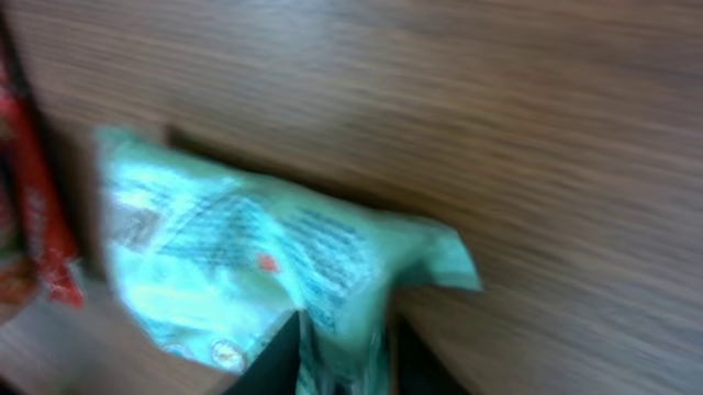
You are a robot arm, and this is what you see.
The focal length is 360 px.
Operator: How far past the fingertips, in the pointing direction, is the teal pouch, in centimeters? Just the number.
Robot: 1.7
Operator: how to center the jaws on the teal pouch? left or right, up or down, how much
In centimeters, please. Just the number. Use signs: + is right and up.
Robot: (-3.2, 1.4)
